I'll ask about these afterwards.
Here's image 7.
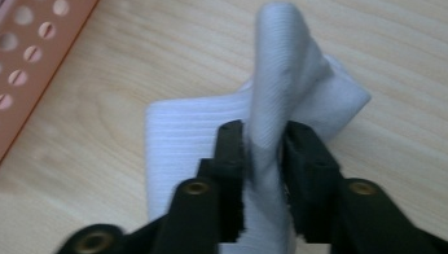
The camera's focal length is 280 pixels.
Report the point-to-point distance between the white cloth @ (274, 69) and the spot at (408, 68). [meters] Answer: 0.105 metres
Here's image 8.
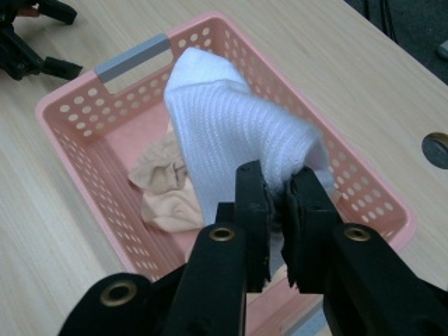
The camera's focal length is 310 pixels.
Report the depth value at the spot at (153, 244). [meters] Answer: 0.318 metres
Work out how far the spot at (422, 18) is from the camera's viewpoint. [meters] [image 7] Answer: 0.150 metres
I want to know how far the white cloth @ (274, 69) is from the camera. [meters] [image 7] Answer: 0.088 metres
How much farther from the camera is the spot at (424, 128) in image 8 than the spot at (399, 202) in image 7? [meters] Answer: 0.221 metres
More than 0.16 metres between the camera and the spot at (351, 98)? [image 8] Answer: yes
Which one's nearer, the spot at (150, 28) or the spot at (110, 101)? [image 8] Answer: the spot at (110, 101)
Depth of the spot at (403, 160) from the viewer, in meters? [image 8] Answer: 0.347 metres
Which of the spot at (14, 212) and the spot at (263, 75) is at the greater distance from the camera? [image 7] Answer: the spot at (14, 212)
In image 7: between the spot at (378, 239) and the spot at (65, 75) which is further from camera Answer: the spot at (65, 75)
